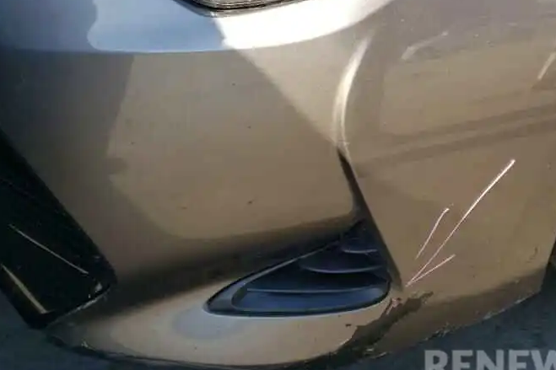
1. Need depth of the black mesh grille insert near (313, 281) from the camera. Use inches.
67
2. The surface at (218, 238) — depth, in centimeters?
163
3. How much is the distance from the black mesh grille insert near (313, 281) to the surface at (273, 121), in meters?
0.25
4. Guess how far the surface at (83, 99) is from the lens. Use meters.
1.56
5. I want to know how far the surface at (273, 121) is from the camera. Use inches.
61
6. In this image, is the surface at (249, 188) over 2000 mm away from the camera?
no
